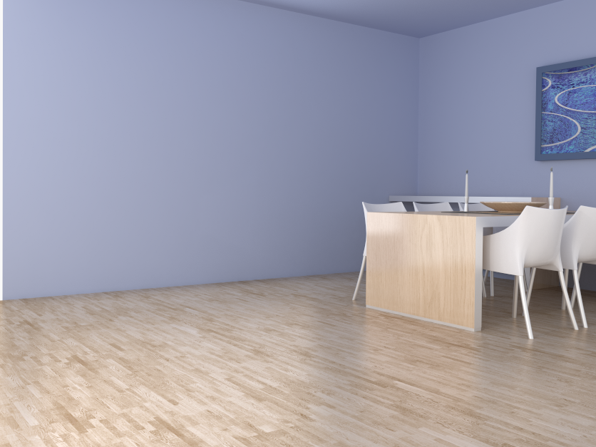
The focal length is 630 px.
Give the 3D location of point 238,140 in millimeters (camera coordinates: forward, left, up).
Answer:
(6050, 573, 796)

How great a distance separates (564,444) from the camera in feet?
7.25

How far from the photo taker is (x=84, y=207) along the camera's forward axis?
521 cm

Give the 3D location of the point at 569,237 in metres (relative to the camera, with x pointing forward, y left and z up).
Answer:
(4.28, -1.81, -0.09)

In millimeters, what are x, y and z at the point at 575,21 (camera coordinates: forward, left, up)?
(5867, -2569, 1868)

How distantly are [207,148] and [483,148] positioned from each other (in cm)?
295

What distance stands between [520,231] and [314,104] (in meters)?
3.19

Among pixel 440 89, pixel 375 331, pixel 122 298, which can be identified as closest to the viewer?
pixel 375 331

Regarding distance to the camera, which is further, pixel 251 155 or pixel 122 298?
pixel 251 155

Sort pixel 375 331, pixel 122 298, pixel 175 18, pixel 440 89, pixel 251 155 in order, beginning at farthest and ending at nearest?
pixel 440 89 > pixel 251 155 > pixel 175 18 > pixel 122 298 > pixel 375 331

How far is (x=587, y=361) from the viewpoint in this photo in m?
3.31

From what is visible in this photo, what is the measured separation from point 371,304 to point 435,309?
0.64 m

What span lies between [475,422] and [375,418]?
371mm

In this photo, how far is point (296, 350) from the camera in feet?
11.3

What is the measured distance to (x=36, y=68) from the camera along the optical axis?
4.93 metres

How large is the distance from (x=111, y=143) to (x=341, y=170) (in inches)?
100

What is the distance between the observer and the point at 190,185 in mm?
5773

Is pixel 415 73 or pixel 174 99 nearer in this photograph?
pixel 174 99

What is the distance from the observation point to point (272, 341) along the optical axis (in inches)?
144

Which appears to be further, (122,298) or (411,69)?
(411,69)

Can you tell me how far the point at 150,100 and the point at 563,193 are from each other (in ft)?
12.9

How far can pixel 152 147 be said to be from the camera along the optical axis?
218 inches

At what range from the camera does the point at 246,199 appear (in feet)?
20.1
